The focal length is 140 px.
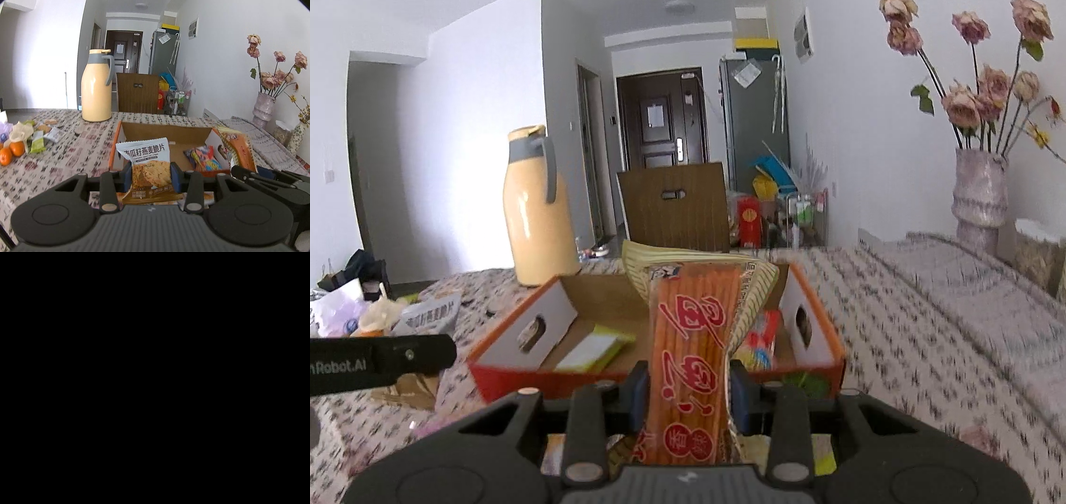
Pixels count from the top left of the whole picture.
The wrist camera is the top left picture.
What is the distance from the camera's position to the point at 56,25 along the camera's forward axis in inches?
70.70

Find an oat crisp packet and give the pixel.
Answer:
(148, 162)

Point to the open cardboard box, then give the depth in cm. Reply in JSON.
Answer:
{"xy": [164, 132], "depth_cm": 48.2}

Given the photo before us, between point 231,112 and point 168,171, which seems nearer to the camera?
point 168,171

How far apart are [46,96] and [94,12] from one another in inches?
86.47

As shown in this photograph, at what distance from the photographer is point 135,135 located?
476 millimetres

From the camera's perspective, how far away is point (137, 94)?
4.082 ft

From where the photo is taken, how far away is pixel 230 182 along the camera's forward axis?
0.082 m

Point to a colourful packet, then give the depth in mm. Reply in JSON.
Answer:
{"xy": [205, 158], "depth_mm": 383}

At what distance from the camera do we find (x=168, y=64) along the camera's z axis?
293.3 centimetres

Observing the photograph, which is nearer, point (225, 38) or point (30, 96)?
point (225, 38)

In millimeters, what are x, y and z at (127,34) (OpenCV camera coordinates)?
(-831, -3157, 3979)

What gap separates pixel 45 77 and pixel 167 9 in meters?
3.319

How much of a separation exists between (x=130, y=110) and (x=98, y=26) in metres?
3.351

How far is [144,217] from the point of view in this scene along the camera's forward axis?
0.172ft

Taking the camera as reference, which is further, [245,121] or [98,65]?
[245,121]

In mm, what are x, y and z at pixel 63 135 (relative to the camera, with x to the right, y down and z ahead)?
(-323, 19, 459)

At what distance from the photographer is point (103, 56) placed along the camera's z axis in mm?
509

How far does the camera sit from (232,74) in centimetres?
113.1

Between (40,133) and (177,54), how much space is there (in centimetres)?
307.4

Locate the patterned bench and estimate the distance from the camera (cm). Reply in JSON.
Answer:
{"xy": [58, 165], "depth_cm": 32.0}

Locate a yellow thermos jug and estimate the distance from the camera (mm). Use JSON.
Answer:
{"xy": [95, 87], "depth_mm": 539}
